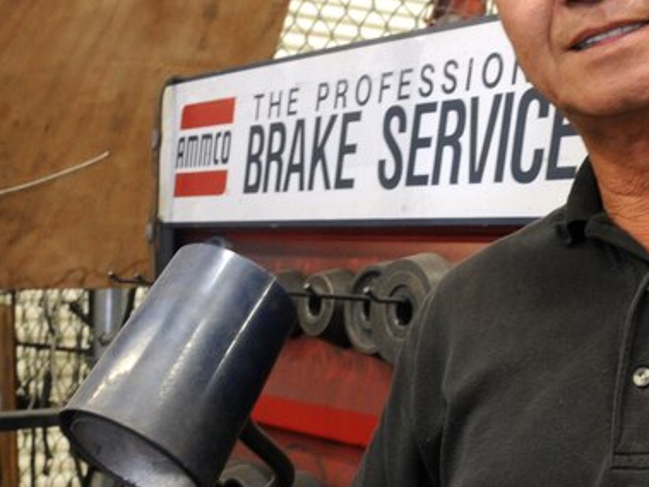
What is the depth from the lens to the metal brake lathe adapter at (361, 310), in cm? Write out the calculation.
Opposite edges: (370, 265), (365, 354)
True span parallel to the image plane ≈ 11.8 cm
Span in the image = sqrt((370 - 365)^2 + (354 - 265)^2) = 89 px
Focal length ≈ 1300 px
Depth = focal length * true span / span in the image = 1300 * 11.8 / 89 = 172.4 cm
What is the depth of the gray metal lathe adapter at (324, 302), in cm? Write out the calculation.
Opposite edges: (339, 268), (339, 345)
True span parallel to the image plane ≈ 10.5 cm
Span in the image = 345 - 268 = 77 px
Depth = focal length * true span / span in the image = 1300 * 10.5 / 77 = 177.3 cm
